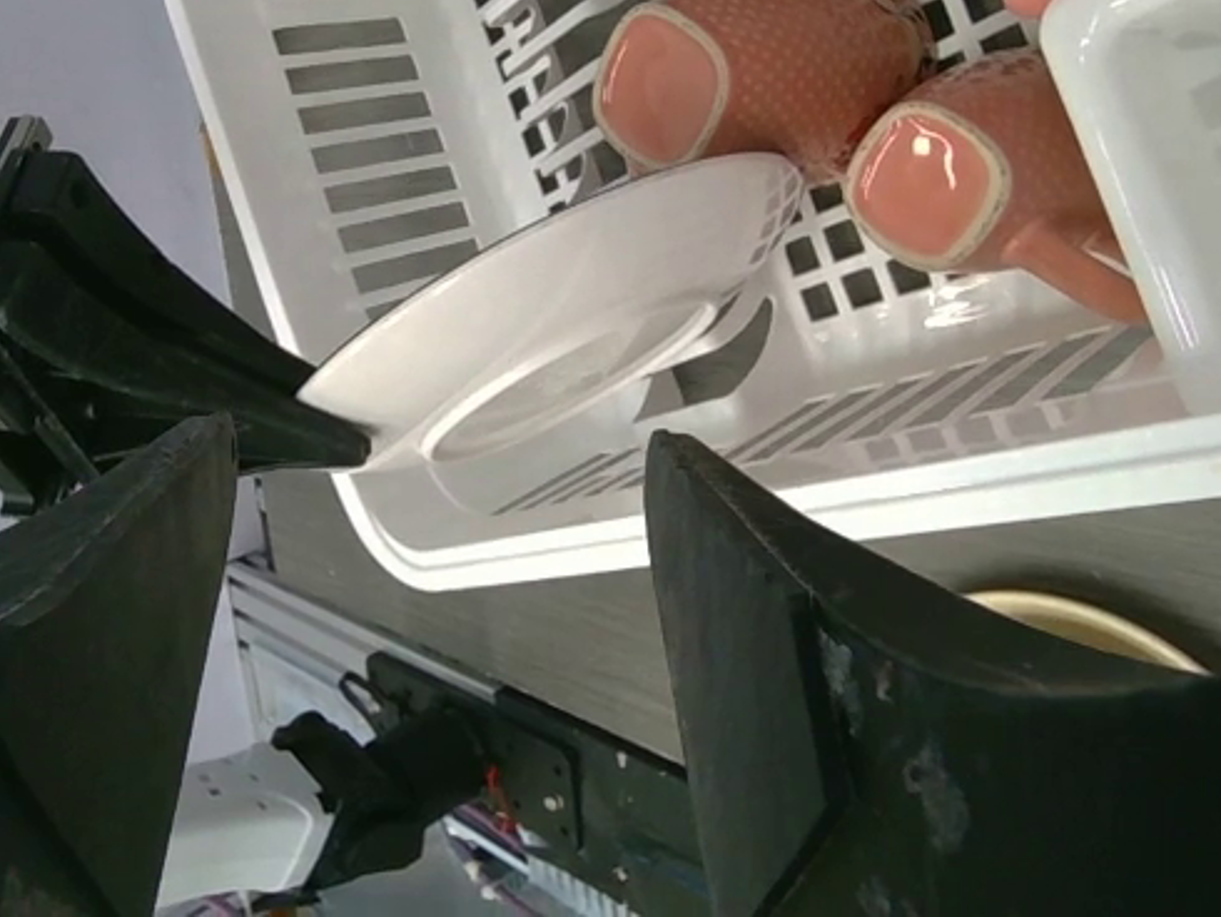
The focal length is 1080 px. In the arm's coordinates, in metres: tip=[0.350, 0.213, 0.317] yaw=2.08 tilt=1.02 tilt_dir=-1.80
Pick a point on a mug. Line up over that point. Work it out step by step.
Mug: at (973, 195)
Where the gripper would land: (1088, 244)
Offset right in the picture ≈ -0.021 m
Offset up in the picture ≈ 0.013 m
Picture right, in the arm's axes = (cos(yaw), sin(yaw)) = (cos(2.08), sin(2.08)) = (-0.487, 0.873)
Picture up, in the arm's axes = (-sin(yaw), cos(yaw)) = (-0.873, -0.487)
Move = offset right × picture right + offset up × picture up = -0.021 × (-0.487, 0.873) + 0.013 × (-0.873, -0.487) = (-0.001, -0.025) m
Target = tip + move = (0.350, 0.213) + (-0.001, -0.025) = (0.349, 0.188) m
Distance to move = √((-0.001)² + (-0.025)²) = 0.025 m
Already lined up (within 0.02 m)? 0.025 ≥ 0.02, so no
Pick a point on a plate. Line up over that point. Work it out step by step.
Plate: at (599, 295)
Where the gripper would land: (1088, 244)
Offset right in the picture ≈ -0.089 m
Offset up in the picture ≈ -0.017 m
Picture right, in the arm's axes = (cos(yaw), sin(yaw)) = (cos(2.08), sin(2.08)) = (-0.487, 0.873)
Picture up, in the arm's axes = (-sin(yaw), cos(yaw)) = (-0.873, -0.487)
Move = offset right × picture right + offset up × picture up = -0.089 × (-0.487, 0.873) + (-0.017) × (-0.873, -0.487) = (0.058, -0.069) m
Target = tip + move = (0.350, 0.213) + (0.058, -0.069) = (0.408, 0.144) m
Distance to move = √(0.058² + (-0.069)²) = 0.090 m
Already lined up (within 0.02 m)? 0.090 ≥ 0.02, so no
